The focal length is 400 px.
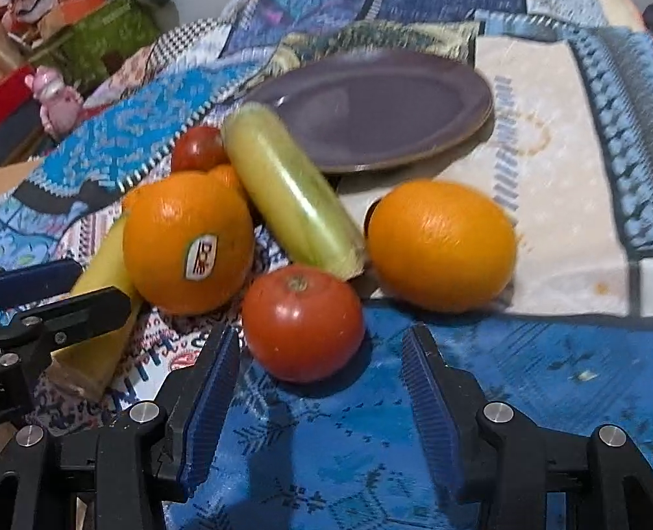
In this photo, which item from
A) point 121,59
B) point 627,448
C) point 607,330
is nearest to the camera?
point 627,448

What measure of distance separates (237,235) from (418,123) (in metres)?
0.158

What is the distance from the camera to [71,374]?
14.5cm

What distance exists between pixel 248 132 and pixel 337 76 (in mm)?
165

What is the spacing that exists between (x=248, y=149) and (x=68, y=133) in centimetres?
98.7

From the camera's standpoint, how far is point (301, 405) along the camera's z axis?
15.4 cm

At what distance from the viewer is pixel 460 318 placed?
0.161 meters

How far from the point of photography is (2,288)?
0.486 ft

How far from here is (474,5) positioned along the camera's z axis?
41.3 centimetres

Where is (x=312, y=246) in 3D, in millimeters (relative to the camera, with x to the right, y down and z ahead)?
(-6, -8, 179)

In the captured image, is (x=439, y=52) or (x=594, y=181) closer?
(x=594, y=181)

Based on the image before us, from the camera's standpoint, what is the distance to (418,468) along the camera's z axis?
0.122 meters

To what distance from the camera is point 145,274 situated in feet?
0.541

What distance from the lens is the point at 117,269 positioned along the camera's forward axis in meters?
0.184

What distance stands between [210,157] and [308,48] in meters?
0.228

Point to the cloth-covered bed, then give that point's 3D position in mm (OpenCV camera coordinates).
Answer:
[557,361], at (93, 40, 140)

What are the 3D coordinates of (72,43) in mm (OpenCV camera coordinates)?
(-974, -834, 1133)

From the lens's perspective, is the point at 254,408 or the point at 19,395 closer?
the point at 19,395

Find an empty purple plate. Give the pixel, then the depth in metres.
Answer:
[394, 101], 0.285 metres
